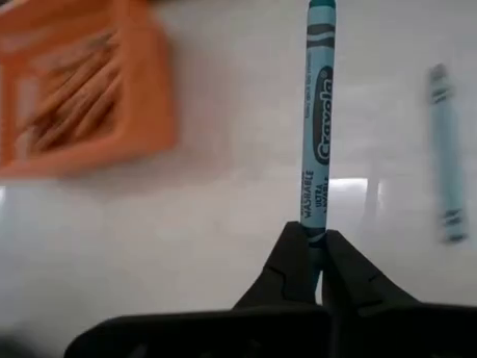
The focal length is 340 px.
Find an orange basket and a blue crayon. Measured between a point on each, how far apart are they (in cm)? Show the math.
Orange basket: at (3, 71), depth ≈ 27.8 cm
Blue crayon: at (444, 124), depth ≈ 17.8 cm
Gap in the image plane ≈ 32.3 cm
Depth gap = 27.8 − 17.8 = 10.0 cm
Total distance = √(gap in the image plane² + depth gap²) = √(32.3² + 10.0²) = 33.8 cm
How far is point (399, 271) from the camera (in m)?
0.175
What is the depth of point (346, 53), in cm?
20.3
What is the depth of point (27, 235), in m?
0.277
